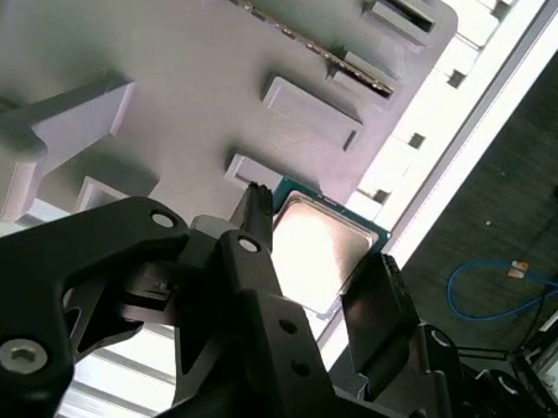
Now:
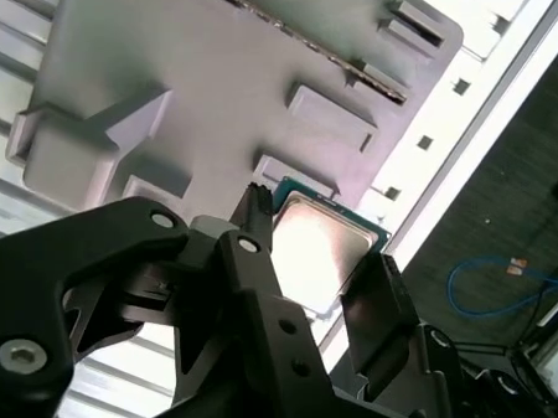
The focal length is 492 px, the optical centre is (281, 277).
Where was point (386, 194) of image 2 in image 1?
[374, 197]
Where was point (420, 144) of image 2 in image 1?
[411, 142]
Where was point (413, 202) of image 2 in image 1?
[406, 203]
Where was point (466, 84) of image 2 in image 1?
[462, 76]
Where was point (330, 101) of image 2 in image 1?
[309, 94]
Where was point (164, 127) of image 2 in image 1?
[126, 123]
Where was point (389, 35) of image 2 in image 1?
[375, 19]
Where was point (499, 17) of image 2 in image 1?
[497, 1]
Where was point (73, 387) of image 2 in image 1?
hidden
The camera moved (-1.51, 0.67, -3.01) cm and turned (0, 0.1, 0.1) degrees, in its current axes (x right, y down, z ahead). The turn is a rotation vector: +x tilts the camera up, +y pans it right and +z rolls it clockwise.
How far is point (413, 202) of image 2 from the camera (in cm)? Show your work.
In image 1: (406, 203)
Lens distortion: small
Without the rotation = (406, 203) rotated by (0, -0.1, -0.1) degrees = (405, 203)
Shift in x = 405 - 413 = -8 px, too small to triangulate
Depth ≈ 34.5 cm
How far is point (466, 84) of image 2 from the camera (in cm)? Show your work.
In image 1: (462, 76)
Lens distortion: small
Without the rotation = (462, 76) rotated by (0, -0.1, -0.1) degrees = (461, 76)
Shift in y = 76 - 84 = -8 px, too small to triangulate
Depth ≈ 30.8 cm
